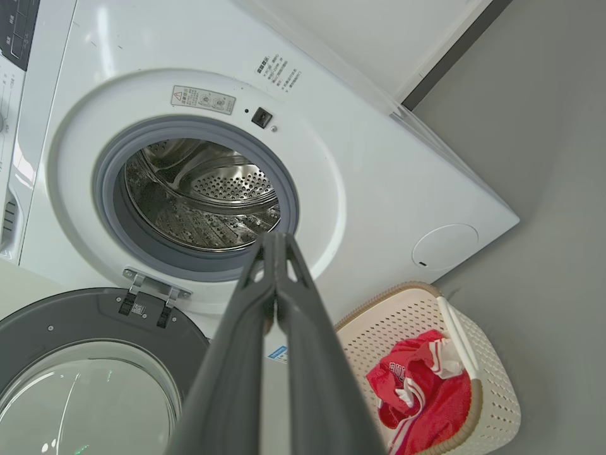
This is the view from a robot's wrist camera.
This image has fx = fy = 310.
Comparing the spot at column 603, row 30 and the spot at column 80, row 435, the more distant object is the spot at column 603, row 30.
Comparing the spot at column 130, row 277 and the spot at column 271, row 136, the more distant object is the spot at column 130, row 277.
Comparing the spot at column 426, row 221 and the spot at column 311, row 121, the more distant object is the spot at column 426, row 221.
